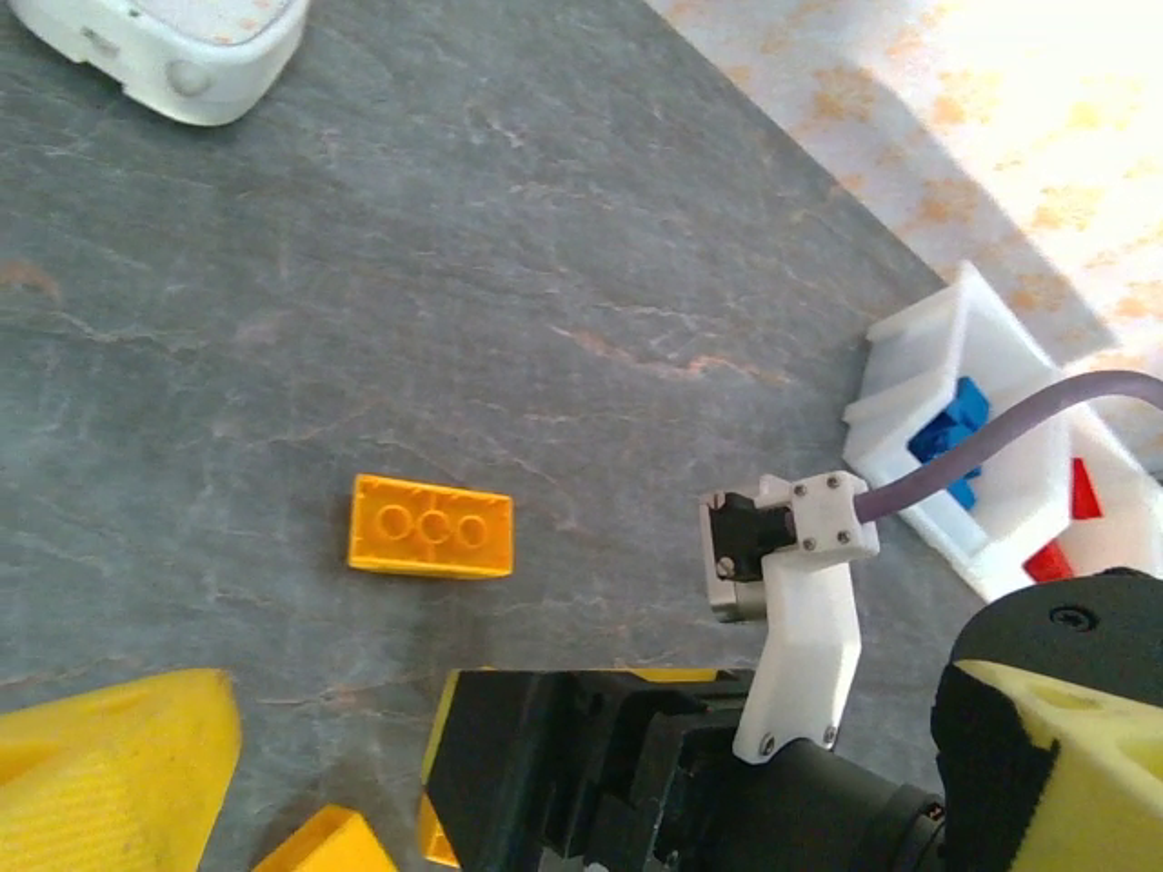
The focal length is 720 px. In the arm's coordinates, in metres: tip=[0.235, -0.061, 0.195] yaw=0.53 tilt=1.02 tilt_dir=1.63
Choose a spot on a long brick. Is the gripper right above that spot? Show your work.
Long brick: pixel (431, 527)
Where the gripper would land: (254, 729)
Error right in the picture ~ 0.049 m
Error up in the picture ~ 0.073 m
Picture right, in the arm's axes = (cos(yaw), sin(yaw)) = (cos(0.53), sin(0.53)) = (0.863, 0.506)
Picture up, in the arm's axes = (-sin(yaw), cos(yaw)) = (-0.506, 0.863)
Move = error right * picture right + error up * picture up = 0.049 * (0.863, 0.506) + 0.073 * (-0.506, 0.863) = (0.005, 0.088) m
Goal = tip + move = (0.235, -0.061) + (0.005, 0.088) = (0.240, 0.027) m
Length of the move = sqrt(0.005**2 + 0.088**2) = 0.088 m
Lined up (within 0.02 m)? 0.088 >= 0.02, so no
